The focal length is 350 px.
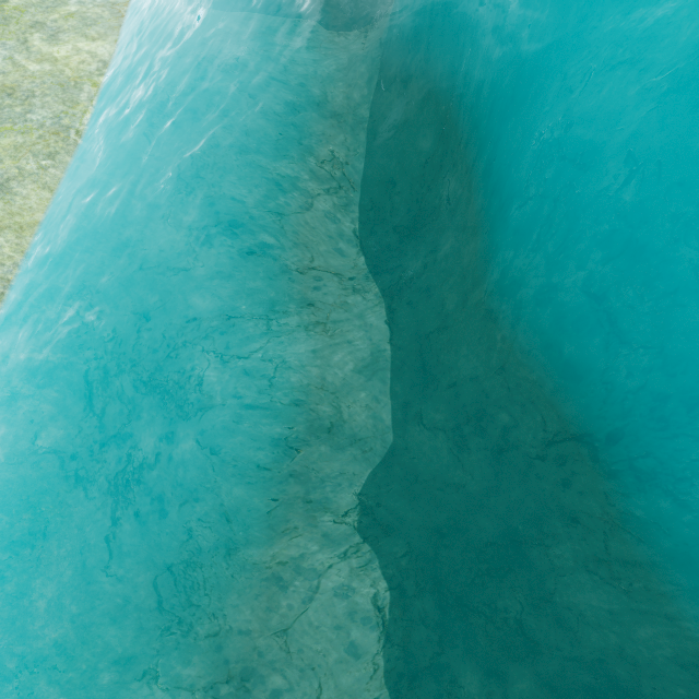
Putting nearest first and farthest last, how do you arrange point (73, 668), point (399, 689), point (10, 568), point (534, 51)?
point (534, 51), point (73, 668), point (10, 568), point (399, 689)

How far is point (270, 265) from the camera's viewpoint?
32.9 feet

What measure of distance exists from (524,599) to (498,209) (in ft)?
29.0

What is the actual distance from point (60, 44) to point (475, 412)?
55.2ft

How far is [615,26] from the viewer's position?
4480 mm

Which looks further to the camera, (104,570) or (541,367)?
(104,570)

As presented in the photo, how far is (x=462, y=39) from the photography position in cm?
837

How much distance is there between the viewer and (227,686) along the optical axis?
7.69 metres

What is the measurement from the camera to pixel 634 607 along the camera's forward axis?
5727 millimetres

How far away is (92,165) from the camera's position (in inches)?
392

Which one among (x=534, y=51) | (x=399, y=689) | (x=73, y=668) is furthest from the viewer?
(x=399, y=689)

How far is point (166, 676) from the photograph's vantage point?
7.59 meters

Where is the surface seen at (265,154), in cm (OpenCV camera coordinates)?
(-261, -610, 1093)

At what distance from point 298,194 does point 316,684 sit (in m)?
13.0

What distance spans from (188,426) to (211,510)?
1.92 meters

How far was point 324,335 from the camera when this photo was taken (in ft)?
31.2

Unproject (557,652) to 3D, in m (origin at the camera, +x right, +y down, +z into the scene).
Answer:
(4.74, 6.90, 7.96)

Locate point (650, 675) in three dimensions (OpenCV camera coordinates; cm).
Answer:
(540, 586, 628)

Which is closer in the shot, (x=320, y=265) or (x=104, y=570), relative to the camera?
(x=104, y=570)

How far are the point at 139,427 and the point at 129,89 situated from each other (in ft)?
33.8

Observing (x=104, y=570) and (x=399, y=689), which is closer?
(x=104, y=570)

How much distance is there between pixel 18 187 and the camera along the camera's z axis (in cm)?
952

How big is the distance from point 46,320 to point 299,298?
21.6 feet
